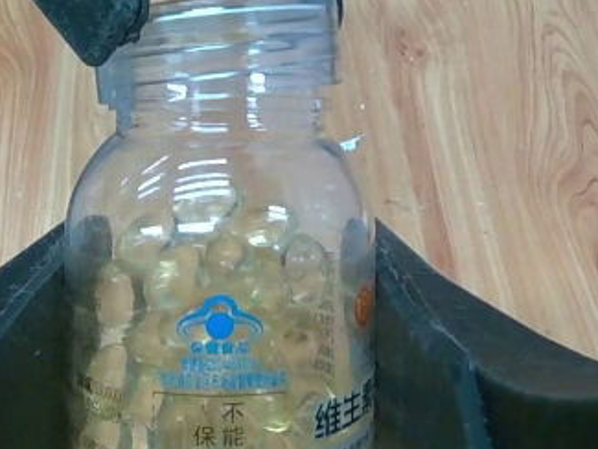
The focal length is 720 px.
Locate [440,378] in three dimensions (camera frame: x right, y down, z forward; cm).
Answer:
(1.5, 1.6, 7.9)

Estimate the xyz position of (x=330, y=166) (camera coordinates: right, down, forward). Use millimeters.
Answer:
(4, -9, 105)

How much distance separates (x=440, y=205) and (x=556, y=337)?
0.090 meters

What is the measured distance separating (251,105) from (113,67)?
0.021 metres

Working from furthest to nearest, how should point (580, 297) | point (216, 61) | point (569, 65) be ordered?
point (569, 65), point (580, 297), point (216, 61)

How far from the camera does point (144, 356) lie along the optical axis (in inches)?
3.88

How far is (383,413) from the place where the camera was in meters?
0.113

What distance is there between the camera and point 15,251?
1.217ft

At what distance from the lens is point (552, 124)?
0.439 m

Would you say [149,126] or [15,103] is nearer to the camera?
[149,126]

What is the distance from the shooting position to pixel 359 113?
1.409 ft

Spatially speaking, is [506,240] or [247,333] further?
[506,240]

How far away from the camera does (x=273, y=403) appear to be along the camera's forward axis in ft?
0.331

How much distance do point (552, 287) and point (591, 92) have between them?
138 millimetres

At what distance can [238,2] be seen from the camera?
95 millimetres

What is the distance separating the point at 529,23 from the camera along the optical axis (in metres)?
0.473

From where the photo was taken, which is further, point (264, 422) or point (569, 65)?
point (569, 65)

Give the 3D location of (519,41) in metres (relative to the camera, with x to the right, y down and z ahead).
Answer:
(0.144, -0.120, 0.465)

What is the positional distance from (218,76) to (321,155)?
0.019m

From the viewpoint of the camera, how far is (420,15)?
0.466 m

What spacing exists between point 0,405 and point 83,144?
0.331m

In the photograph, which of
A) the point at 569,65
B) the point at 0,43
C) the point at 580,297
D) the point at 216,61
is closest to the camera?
the point at 216,61

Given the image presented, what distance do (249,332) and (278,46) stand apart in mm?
39
